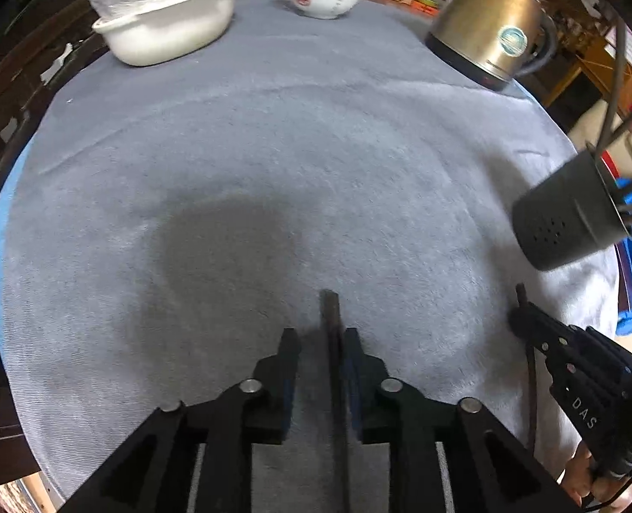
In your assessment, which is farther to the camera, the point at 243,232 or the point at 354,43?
the point at 354,43

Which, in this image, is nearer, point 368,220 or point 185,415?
point 185,415

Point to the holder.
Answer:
[566,219]

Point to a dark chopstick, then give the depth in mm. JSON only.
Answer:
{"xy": [330, 304], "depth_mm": 137}

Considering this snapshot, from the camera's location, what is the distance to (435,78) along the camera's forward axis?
24.3cm

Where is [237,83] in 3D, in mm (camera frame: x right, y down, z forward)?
(-69, -153, 189)

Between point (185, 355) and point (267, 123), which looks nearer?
point (185, 355)

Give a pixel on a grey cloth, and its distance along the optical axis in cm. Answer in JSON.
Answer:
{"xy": [274, 145], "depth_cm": 16.8}

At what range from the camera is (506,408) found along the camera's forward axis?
0.418 ft

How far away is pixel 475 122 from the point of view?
222mm

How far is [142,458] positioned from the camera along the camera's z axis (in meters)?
0.043

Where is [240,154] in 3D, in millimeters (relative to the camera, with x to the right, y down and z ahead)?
(-50, -68, 162)

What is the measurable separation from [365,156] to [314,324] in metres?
0.120

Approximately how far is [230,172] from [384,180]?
10.2cm

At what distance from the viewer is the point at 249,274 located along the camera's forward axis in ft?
0.449

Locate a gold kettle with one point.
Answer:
(489, 31)

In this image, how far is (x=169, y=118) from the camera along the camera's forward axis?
168 mm

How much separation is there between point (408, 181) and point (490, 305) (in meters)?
0.105

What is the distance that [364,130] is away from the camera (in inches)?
7.28

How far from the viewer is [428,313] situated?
0.143 meters

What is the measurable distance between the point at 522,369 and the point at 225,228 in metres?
0.230
